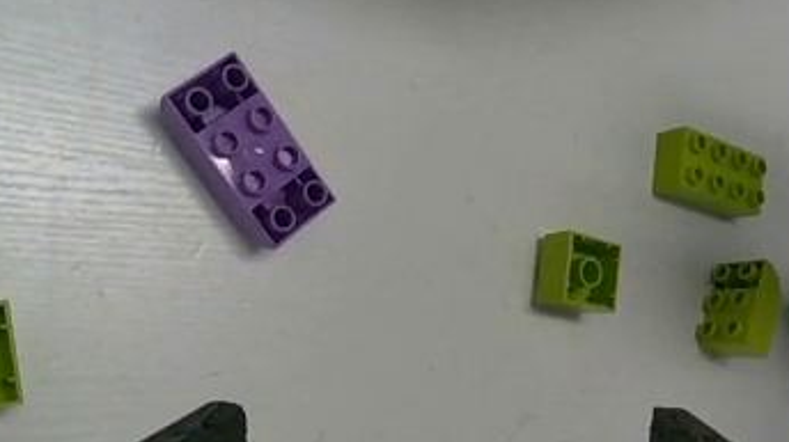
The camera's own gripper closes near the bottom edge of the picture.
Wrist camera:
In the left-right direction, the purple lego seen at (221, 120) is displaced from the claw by 8.4 centimetres left.
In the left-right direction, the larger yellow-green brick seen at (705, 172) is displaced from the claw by 11.8 centimetres right.
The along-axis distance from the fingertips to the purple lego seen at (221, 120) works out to 16.9 centimetres.
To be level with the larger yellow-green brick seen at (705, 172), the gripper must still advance 26.4 centimetres.
